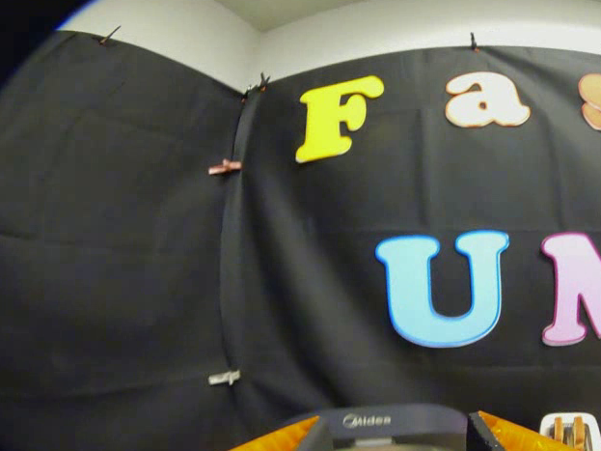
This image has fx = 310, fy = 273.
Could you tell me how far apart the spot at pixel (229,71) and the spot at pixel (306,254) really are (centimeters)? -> 106.4cm
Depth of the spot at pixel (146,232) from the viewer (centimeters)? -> 80.0cm
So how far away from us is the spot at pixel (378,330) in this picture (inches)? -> 28.9in
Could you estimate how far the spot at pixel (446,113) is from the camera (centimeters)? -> 78.6cm
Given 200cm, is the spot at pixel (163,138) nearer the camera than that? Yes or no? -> yes
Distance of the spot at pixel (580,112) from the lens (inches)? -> 21.9in
